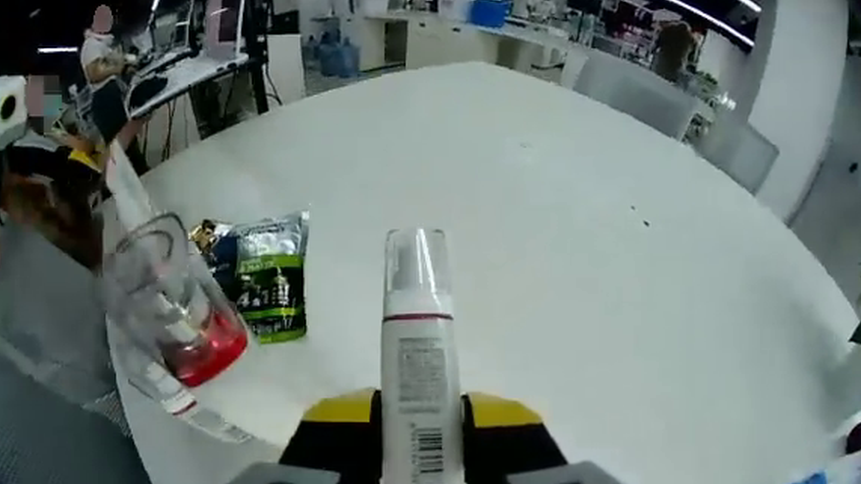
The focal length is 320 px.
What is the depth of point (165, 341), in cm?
8.2
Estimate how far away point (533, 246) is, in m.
0.32
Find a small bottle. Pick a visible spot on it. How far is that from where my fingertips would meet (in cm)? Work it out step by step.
Where the fingertips would meet: at (453, 383), depth ≈ 12.8 cm
Small bottle: at (421, 377), depth ≈ 10.0 cm
Forward = object depth - fingertip depth = 10.0 - 12.8 = -2.8 cm
Right of the fingertips ≈ -1.3 cm
Down from the fingertips ≈ -1.4 cm
Straight-line distance = √(forward² + right² + down²) = √((-2.8)² + (-1.3)² + (-1.4)²) = 3.4 cm
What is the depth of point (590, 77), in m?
0.89
